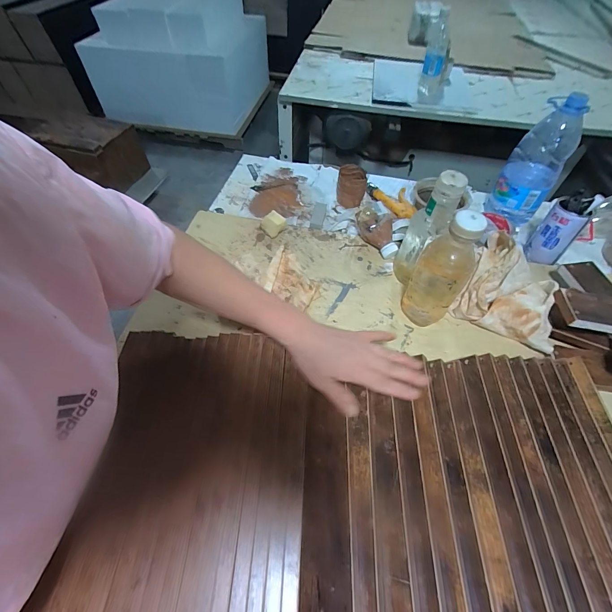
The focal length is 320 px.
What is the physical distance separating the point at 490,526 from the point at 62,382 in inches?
17.27

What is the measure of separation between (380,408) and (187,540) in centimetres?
26.2

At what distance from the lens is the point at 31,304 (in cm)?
20.7

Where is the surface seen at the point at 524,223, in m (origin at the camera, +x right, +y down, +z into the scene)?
(0.490, -0.185, 0.712)

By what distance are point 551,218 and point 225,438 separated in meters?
0.67

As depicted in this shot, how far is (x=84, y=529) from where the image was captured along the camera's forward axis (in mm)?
318

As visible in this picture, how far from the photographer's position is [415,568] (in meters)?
0.33

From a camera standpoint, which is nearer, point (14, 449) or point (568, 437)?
point (14, 449)

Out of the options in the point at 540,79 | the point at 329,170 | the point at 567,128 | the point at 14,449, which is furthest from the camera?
the point at 540,79

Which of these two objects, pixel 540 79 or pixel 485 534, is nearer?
pixel 485 534

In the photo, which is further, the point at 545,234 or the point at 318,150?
the point at 318,150

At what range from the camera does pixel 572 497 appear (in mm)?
358

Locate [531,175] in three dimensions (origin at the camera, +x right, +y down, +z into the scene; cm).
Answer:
(48.2, -27.9, 67.8)

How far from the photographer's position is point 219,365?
0.43m

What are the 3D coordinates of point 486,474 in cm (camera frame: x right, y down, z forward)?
(21.1, 19.6, 36.9)

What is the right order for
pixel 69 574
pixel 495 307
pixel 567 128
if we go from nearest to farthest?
pixel 69 574 → pixel 495 307 → pixel 567 128

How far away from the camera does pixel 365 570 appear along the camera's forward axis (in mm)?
325

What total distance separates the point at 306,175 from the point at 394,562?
0.78 m

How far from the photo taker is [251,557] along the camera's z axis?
1.023 ft

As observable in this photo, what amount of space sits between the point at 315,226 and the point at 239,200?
8.19 inches

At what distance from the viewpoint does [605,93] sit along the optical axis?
1.13 meters

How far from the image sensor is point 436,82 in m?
1.01

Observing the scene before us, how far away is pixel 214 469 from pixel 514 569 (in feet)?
1.07
